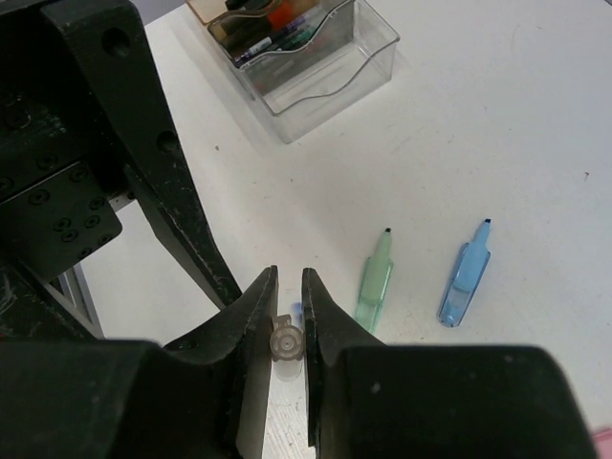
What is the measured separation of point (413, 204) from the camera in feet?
1.32

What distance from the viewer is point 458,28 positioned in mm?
461

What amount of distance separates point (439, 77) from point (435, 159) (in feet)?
0.36

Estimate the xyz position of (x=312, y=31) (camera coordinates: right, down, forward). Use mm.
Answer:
(8, -262, 477)

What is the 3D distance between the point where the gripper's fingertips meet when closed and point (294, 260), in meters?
0.25

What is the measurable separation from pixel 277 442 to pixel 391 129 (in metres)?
0.35

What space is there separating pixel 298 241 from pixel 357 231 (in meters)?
0.06

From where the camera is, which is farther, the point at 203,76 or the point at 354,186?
the point at 203,76

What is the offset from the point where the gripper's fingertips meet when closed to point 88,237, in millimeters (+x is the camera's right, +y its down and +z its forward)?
(-87, -15, 9)

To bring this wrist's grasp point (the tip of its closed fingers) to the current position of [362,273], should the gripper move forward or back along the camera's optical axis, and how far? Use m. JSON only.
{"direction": "forward", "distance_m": 0.238}

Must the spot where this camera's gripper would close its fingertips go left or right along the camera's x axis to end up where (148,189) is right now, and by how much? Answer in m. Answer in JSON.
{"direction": "left", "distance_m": 0.047}

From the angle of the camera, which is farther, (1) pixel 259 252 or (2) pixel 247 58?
(2) pixel 247 58

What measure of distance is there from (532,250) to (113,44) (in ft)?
1.28

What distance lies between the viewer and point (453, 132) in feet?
1.38

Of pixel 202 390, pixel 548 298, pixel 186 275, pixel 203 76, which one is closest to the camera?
pixel 202 390

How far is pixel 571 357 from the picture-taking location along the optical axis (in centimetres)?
33.6

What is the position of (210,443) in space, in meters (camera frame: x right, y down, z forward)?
(-0.015, 0.033, 0.058)

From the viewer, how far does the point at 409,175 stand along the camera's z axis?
0.41 m

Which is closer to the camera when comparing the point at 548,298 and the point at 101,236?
the point at 101,236

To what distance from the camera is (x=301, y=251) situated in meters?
0.40

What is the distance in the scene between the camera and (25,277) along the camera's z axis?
10.8 centimetres

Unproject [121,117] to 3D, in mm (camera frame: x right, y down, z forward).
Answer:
(-55, -35, 111)

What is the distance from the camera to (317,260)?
0.40 meters

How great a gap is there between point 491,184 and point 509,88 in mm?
123

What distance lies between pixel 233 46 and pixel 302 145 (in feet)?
0.55

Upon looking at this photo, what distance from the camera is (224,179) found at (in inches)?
17.53

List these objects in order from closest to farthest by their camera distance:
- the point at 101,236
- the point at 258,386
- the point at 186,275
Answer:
the point at 258,386 → the point at 101,236 → the point at 186,275
